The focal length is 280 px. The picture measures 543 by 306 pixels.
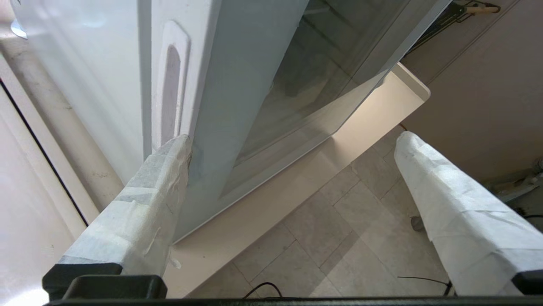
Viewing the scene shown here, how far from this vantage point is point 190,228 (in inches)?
13.92

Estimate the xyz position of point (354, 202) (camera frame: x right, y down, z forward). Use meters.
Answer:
(0.515, 0.282, 1.727)

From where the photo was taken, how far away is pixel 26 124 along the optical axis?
1.239 feet

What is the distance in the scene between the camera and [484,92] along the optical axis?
1.785 metres

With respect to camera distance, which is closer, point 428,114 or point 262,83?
point 262,83

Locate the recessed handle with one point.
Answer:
[169, 84]

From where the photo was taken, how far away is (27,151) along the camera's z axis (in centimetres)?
35.4

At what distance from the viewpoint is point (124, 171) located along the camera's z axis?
34.2 cm

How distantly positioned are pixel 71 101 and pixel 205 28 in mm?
390

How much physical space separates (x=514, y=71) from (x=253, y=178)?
2018 millimetres

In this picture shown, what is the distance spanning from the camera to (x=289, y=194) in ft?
1.574

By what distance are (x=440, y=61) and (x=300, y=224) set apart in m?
1.463

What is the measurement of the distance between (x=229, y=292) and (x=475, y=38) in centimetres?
200.7

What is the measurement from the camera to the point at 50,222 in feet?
1.105

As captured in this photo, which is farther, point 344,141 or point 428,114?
point 428,114

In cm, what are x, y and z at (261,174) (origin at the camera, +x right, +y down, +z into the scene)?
(-1.5, 2.5, 39.6)

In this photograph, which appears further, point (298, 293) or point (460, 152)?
point (460, 152)

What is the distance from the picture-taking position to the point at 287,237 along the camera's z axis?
4.714 ft
